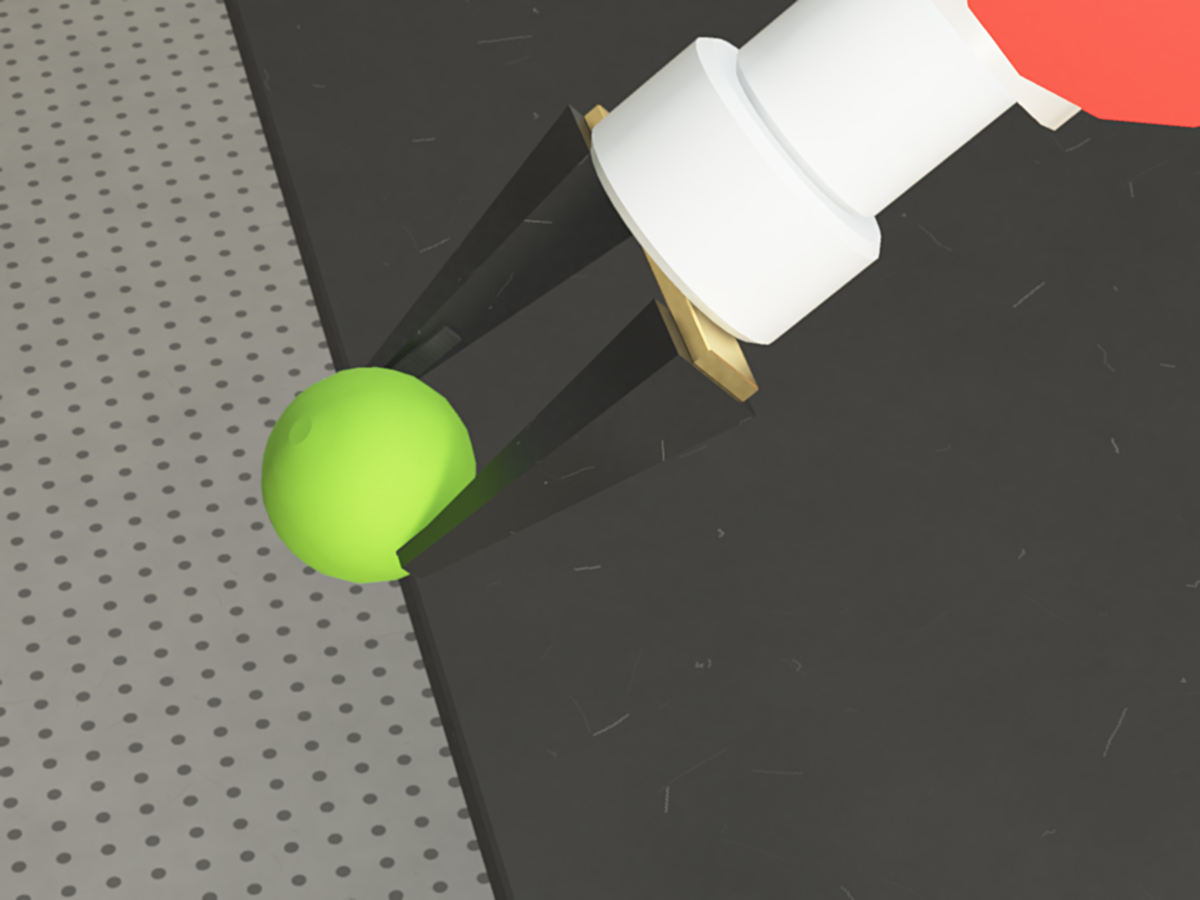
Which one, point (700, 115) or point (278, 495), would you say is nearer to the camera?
point (700, 115)

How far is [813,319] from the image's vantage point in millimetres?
1136

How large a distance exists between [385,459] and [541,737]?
0.241m

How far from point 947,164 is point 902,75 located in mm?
541

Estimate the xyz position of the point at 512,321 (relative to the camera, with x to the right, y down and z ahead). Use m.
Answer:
(-0.036, -0.053, 1.136)

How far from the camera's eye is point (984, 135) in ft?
4.070

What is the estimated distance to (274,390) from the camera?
2.060 metres

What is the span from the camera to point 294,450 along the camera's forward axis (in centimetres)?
74.6

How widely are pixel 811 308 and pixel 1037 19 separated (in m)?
0.104

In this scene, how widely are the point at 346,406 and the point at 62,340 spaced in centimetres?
140.9

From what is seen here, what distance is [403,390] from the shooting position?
2.462ft

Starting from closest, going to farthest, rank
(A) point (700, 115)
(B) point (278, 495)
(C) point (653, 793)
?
1. (A) point (700, 115)
2. (B) point (278, 495)
3. (C) point (653, 793)

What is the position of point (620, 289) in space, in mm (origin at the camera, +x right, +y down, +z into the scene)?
(9, -68, 1153)

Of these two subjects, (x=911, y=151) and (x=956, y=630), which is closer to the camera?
(x=911, y=151)

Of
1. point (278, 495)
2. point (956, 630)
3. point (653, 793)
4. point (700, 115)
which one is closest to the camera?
point (700, 115)

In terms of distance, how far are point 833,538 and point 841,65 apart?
36.6cm

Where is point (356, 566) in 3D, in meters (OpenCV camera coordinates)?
(-0.067, 0.032, 0.749)

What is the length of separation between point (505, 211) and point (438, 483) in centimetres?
8.2

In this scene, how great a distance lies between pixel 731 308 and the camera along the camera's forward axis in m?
0.708

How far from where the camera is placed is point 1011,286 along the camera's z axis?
115.3 cm

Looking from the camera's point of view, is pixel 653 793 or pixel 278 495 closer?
pixel 278 495

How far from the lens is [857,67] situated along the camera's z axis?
0.690 meters

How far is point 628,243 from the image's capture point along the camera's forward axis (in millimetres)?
1178
